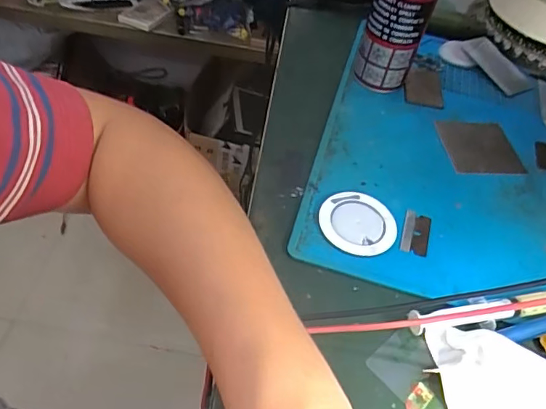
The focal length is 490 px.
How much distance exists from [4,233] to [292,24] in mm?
928

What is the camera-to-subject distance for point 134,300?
3.746 feet

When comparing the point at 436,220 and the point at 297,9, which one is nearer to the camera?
the point at 436,220

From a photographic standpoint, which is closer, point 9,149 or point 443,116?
point 9,149

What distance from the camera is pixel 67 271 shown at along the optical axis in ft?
3.834

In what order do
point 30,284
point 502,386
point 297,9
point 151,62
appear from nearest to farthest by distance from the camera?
point 502,386 → point 297,9 → point 30,284 → point 151,62

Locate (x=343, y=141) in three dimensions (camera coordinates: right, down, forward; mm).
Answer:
(59, -54, 415)

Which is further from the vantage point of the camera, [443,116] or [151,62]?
[151,62]

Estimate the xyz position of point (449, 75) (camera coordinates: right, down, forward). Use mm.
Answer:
(181, -132, 500)

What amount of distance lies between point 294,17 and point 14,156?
378 millimetres

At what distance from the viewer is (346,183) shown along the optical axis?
0.382 meters

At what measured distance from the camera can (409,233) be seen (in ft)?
1.173

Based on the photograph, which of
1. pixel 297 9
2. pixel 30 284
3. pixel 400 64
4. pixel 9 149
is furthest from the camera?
pixel 30 284

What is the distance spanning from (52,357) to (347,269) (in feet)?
3.036

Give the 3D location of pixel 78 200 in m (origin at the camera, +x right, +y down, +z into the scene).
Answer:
(-0.117, -0.002, 0.296)

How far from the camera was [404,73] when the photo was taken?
452 mm

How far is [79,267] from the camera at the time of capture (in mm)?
1194

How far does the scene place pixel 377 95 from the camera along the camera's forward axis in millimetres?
460

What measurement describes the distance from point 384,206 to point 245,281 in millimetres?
169

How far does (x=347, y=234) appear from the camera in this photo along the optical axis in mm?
346

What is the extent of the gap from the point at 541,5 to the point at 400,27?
0.142 m

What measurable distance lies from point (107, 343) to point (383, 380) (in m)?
0.889

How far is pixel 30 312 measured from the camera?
3.496ft
